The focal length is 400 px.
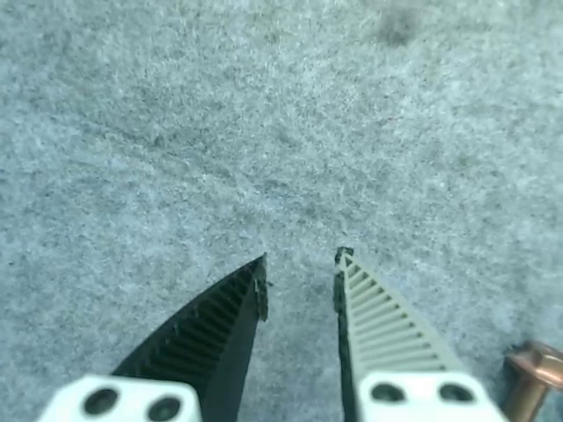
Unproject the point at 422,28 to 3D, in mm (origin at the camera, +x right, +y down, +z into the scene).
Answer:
(50, -64, 141)

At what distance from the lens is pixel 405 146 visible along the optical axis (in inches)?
5.60

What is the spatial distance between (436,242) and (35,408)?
0.161 m

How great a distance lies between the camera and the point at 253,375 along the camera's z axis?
14.6 cm

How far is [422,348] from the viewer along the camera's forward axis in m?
0.087

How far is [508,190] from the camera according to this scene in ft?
0.465

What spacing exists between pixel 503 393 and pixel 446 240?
2.36 inches

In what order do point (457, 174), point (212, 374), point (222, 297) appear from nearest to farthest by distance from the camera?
point (212, 374) → point (222, 297) → point (457, 174)

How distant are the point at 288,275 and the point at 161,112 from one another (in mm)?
75

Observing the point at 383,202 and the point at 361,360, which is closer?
the point at 361,360

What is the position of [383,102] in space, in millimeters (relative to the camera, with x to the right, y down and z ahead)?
(37, -39, 142)

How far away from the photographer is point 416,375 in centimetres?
7.6

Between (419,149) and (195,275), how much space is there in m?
0.093

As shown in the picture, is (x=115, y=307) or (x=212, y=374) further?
(x=115, y=307)

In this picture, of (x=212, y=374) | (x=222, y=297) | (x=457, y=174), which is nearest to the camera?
(x=212, y=374)

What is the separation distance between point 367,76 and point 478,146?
0.047 metres

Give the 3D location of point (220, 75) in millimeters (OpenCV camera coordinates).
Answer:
(-22, -49, 143)

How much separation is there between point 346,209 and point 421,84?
0.169 ft

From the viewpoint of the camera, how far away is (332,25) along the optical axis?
142 mm

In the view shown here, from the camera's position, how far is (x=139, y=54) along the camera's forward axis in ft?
0.471

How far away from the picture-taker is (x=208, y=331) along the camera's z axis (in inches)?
3.79

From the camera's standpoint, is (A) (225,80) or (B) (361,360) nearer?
(B) (361,360)

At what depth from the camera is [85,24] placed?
14.4 centimetres
